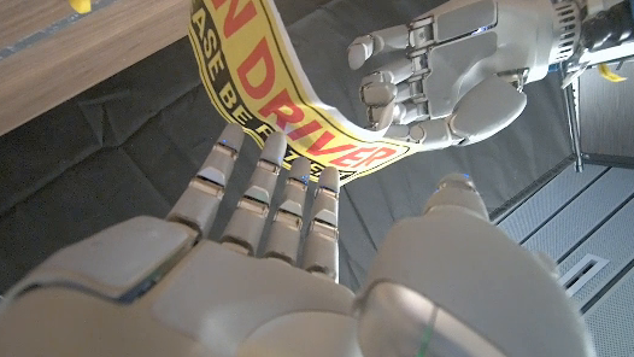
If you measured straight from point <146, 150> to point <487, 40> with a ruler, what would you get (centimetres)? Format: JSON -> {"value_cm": 59.0}
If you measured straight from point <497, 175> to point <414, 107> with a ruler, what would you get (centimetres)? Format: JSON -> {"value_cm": 77.9}
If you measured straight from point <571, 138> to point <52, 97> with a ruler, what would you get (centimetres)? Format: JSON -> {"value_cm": 137.5}
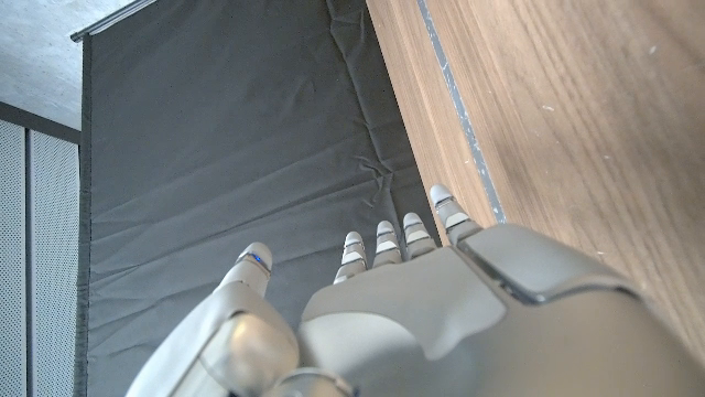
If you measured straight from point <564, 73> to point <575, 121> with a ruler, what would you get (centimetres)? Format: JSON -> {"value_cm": 2.4}
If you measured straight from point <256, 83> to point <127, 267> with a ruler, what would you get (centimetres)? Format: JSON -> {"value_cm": 51.2}
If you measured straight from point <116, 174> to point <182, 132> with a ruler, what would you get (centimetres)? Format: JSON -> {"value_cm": 20.6}
